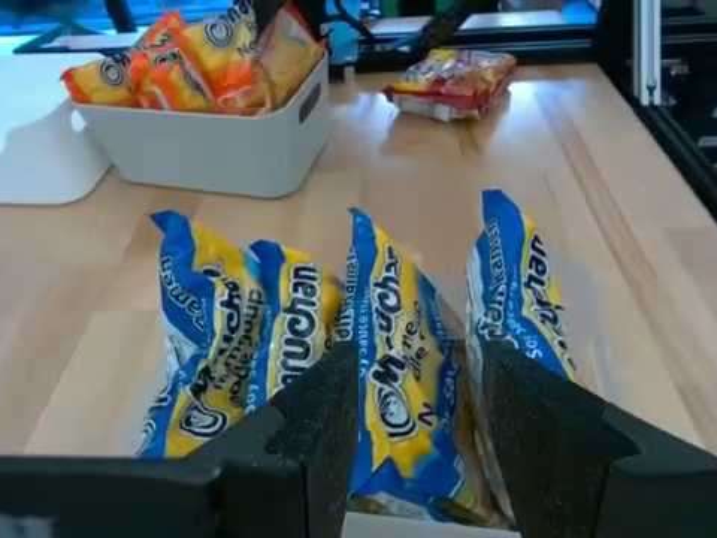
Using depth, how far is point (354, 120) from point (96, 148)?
24.8 cm.

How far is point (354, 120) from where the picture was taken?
51.0 cm.

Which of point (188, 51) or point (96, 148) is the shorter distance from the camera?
Point (188, 51).

